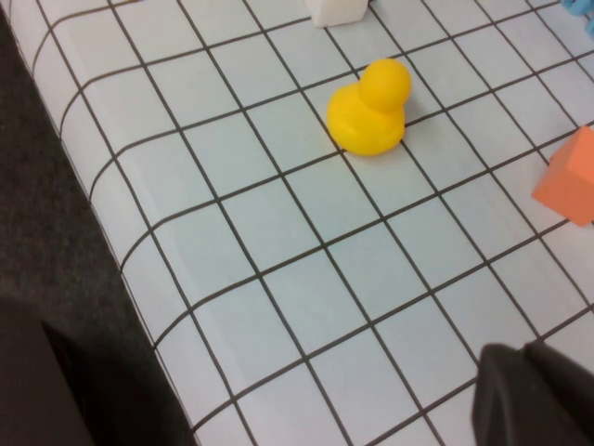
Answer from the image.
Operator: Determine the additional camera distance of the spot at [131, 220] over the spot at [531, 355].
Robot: I'd say 0.250 m.
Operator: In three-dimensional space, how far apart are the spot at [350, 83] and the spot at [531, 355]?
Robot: Best guess: 0.354 m.
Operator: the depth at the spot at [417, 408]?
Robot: 0.336 m, roughly.
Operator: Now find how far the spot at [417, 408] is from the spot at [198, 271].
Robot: Roughly 0.155 m in a straight line.
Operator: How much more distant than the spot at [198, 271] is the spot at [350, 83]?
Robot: Around 0.088 m deeper.
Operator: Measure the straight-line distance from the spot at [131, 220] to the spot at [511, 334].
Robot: 0.256 m or so.
